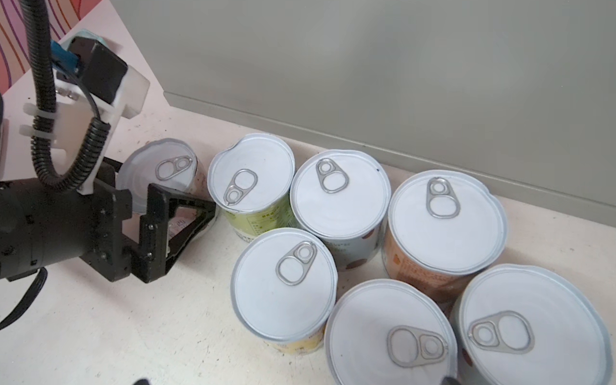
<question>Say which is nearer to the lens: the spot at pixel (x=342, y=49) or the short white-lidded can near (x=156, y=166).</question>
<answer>spot at pixel (x=342, y=49)</answer>
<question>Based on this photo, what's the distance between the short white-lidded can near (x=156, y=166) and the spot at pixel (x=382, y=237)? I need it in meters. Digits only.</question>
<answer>0.206</answer>
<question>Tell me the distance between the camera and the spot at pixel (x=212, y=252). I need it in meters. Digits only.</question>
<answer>0.302</answer>
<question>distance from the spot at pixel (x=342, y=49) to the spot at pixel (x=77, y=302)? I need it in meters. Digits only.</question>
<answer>0.318</answer>
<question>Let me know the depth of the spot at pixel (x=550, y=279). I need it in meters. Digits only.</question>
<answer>0.198</answer>
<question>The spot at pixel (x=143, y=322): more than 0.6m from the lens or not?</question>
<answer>no</answer>
